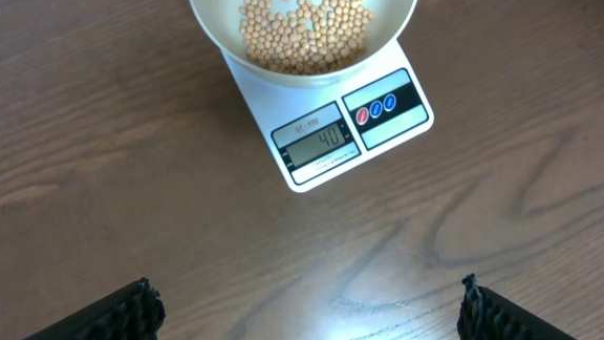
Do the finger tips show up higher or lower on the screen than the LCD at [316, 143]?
Lower.
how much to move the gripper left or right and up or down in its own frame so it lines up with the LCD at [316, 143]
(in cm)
Right 0.2 centimeters, down 3.0 centimeters.
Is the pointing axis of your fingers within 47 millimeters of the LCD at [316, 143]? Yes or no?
Yes.
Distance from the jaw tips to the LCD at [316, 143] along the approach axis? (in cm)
22.7 centimeters.
